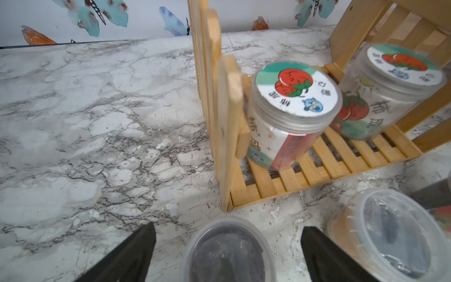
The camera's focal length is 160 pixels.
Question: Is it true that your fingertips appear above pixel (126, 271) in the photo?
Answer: Yes.

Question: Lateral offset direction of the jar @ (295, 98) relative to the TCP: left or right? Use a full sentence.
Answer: With respect to the fingers, the jar @ (295, 98) is located on the right.

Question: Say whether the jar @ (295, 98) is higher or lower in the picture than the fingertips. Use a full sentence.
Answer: In the picture, the jar @ (295, 98) appears higher than the fingertips.

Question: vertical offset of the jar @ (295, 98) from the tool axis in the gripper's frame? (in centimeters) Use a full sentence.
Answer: In the wrist camera image, the vertical offset of the jar @ (295, 98) from the gripper's pointing line is 5.9 centimetres up.

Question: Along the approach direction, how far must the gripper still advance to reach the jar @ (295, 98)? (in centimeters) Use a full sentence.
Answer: In the gripper's forward direction, the gap from the tips to the jar @ (295, 98) measures 7.6 centimetres.

